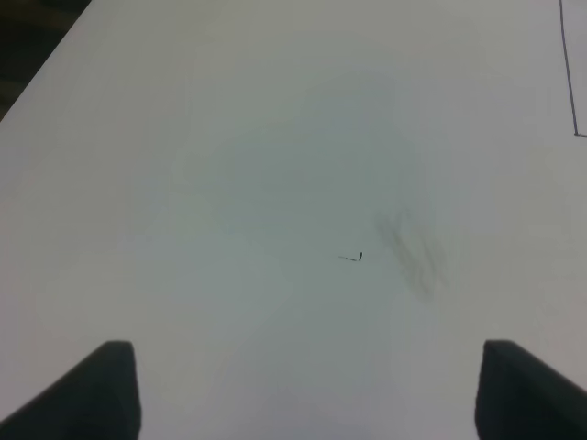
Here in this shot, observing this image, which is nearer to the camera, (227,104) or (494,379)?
(494,379)

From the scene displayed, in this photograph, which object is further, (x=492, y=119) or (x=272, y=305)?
(x=492, y=119)

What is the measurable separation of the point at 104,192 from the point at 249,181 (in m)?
0.116

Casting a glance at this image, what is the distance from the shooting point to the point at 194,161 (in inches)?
18.37

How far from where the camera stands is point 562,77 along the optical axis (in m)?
0.552

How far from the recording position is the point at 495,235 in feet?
1.463

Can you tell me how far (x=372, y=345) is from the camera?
0.394m

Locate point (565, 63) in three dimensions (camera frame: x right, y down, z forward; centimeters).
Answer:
(26.8, -16.0, 56.4)

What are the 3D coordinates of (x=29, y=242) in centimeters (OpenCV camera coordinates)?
(-19.9, 1.4, 41.6)

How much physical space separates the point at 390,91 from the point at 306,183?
13.3cm

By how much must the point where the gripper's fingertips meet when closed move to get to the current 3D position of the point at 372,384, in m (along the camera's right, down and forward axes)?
(0.047, 0.080, 0.256)

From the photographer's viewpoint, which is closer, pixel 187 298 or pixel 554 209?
pixel 187 298

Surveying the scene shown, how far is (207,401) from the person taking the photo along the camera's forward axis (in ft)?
1.204

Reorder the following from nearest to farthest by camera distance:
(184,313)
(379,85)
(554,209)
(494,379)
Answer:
(494,379) → (184,313) → (554,209) → (379,85)

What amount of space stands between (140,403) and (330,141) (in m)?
0.260

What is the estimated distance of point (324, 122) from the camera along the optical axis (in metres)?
0.496

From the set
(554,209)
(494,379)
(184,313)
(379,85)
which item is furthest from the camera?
(379,85)

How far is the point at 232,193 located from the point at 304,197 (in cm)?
5.8

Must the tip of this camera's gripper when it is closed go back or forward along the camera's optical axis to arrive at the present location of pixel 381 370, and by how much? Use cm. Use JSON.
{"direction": "forward", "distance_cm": 26.2}

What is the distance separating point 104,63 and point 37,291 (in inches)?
9.07

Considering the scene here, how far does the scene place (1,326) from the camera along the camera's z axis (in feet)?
1.250

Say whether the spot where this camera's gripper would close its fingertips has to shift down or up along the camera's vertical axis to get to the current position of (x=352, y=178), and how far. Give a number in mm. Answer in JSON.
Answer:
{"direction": "up", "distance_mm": 68}

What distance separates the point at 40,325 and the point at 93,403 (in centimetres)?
32.2

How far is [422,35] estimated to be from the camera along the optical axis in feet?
1.852

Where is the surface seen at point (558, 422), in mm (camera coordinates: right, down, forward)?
(42, 32, 91)

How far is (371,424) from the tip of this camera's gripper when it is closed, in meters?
0.267

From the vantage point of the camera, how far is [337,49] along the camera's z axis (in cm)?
54.5
